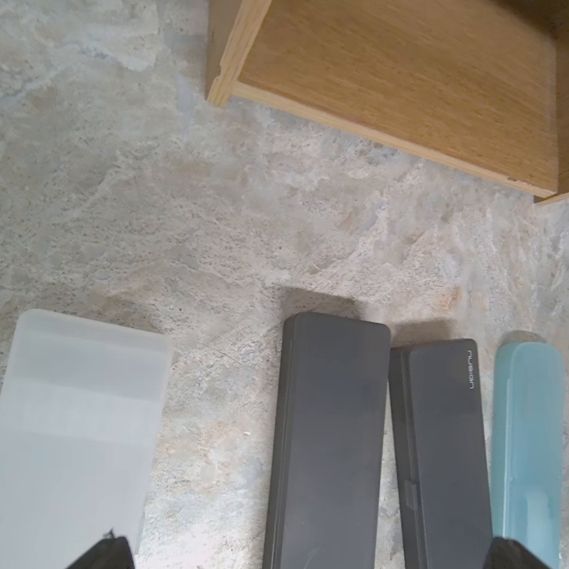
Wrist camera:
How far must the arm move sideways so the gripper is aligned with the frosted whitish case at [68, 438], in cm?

Left 11.0 cm

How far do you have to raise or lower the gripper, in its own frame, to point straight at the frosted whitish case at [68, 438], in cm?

Down 3.1 cm

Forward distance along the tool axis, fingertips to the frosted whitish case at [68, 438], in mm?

About 71 mm

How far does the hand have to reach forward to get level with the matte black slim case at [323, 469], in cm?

About 10.7 cm

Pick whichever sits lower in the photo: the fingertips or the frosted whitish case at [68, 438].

The fingertips

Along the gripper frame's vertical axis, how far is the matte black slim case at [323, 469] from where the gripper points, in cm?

Down 8.6 cm

